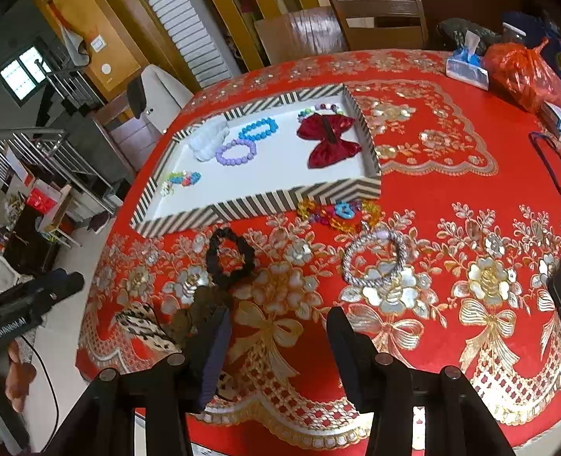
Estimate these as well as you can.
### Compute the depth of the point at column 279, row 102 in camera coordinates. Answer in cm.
36.9

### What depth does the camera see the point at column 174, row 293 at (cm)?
25.2

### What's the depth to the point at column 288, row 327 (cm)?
19.5

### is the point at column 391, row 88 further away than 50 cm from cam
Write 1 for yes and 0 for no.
0

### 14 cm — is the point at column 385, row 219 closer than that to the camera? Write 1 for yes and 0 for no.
0

